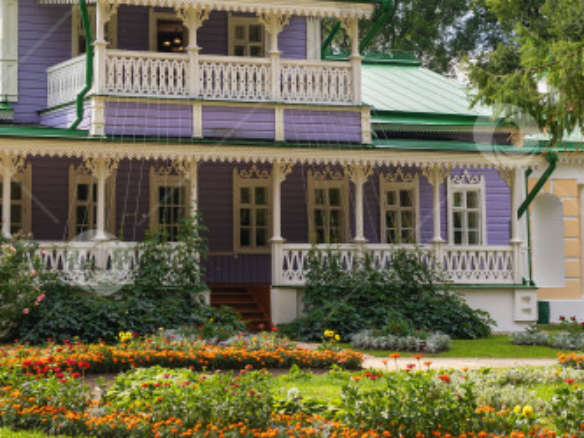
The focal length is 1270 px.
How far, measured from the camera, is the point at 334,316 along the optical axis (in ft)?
66.2

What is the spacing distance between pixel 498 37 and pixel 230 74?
2904cm

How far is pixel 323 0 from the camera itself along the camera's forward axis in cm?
2226

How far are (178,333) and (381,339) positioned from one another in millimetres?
3095

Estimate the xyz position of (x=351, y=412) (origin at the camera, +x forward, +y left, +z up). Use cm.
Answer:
(934, -42, -140)

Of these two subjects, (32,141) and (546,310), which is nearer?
(32,141)

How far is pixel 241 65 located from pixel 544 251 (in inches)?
358

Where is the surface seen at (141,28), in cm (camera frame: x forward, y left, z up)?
(2387, 286, 361)

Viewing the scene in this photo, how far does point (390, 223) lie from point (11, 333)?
31.6ft

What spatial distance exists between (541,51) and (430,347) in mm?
5395

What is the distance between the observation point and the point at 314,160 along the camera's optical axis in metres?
22.0

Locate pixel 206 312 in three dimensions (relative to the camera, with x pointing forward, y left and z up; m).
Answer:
(19.46, 1.31, -1.43)

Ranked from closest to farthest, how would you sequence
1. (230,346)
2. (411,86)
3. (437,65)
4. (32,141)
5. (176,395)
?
(176,395) < (230,346) < (32,141) < (411,86) < (437,65)

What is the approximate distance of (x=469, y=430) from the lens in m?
9.05

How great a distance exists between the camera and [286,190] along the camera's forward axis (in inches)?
970

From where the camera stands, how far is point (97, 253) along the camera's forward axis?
20.3 m

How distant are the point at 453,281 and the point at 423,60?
28.3 m

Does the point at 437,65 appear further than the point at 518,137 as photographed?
Yes

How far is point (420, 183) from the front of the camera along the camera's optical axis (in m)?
25.8

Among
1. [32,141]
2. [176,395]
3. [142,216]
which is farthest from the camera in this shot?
[142,216]

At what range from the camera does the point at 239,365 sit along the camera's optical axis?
47.7 feet

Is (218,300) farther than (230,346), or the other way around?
(218,300)

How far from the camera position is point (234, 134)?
2186 cm
